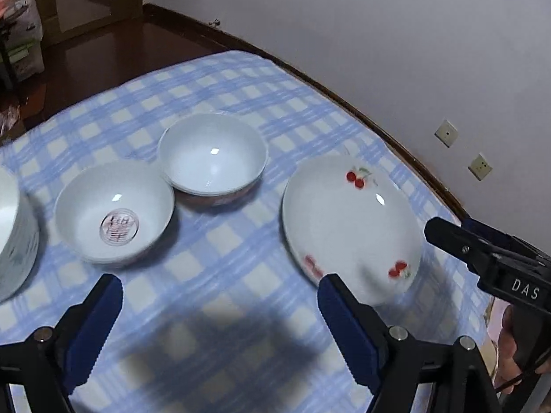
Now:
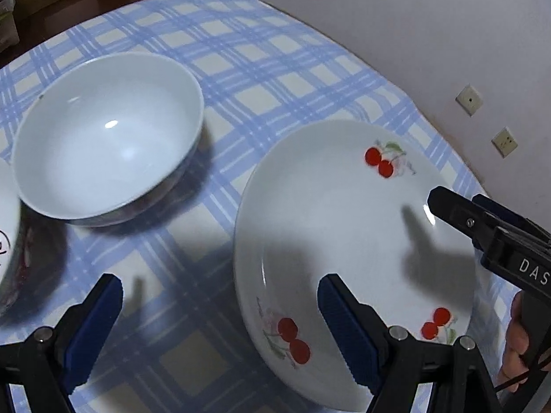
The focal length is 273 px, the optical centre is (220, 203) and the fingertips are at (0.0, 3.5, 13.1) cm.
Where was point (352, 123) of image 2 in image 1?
[339, 157]
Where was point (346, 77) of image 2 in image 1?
[337, 127]
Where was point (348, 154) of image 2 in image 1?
[336, 176]
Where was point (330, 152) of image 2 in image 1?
[326, 174]
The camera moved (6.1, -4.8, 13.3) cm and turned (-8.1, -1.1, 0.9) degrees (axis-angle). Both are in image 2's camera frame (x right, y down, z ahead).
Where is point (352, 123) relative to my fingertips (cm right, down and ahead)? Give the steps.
In image 1: (339, 157)
Lens distortion: too large to triangulate
Estimated depth ≈ 17.4 cm
Right of the camera ≈ 9.5 cm
Down from the camera ≈ -5.8 cm
Offset = (right, down, depth) − fingertips = (9.5, -5.8, 17.4) − (0.0, 3.5, 13.1) = (9.5, -9.3, 4.3) cm
If I closed now, would that point be between the fingertips? no
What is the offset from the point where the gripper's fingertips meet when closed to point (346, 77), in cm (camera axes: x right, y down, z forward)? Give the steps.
In image 1: (337, 127)
Lens distortion: too large to triangulate
Estimated depth ≈ 24.4 cm
Right of the camera ≈ 13.4 cm
Down from the camera ≈ -13.4 cm
Offset = (right, down, depth) − fingertips = (13.4, -13.4, 24.4) − (0.0, 3.5, 13.1) = (13.4, -16.9, 11.3) cm
If I closed now, would that point be between the fingertips? no
